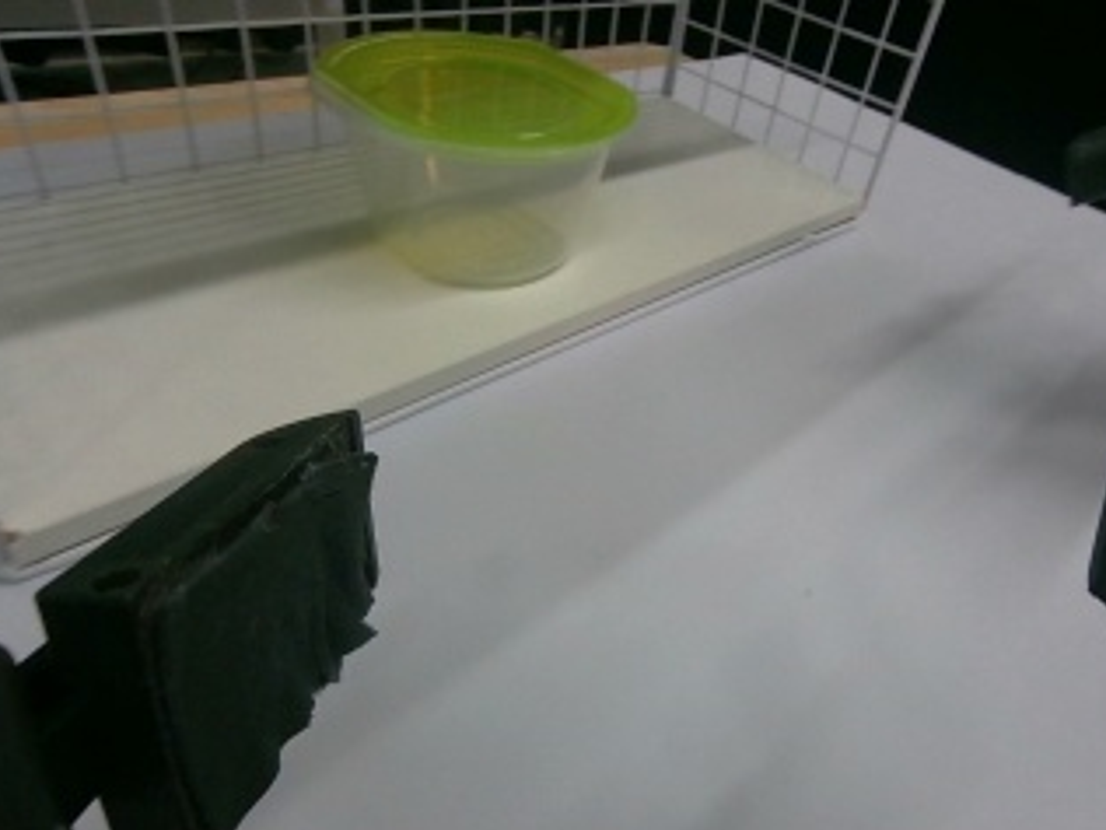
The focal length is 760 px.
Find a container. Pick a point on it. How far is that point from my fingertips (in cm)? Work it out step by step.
Where the fingertips would meet: pixel (726, 471), depth: about 11.4 cm
Container: pixel (477, 148), depth: about 22.8 cm
Ahead = object depth - fingertip depth = 22.8 - 11.4 = 11.4 cm
Right of the fingertips: about -6.5 cm
Down from the fingertips: about -8.9 cm
Distance = sqrt(ahead^2 + right^2 + down^2) = sqrt(11.4^2 + (-6.5)^2 + (-8.9)^2) = 15.9 cm
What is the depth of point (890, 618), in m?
0.219
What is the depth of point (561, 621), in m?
0.198
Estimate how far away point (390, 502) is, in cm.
21.6
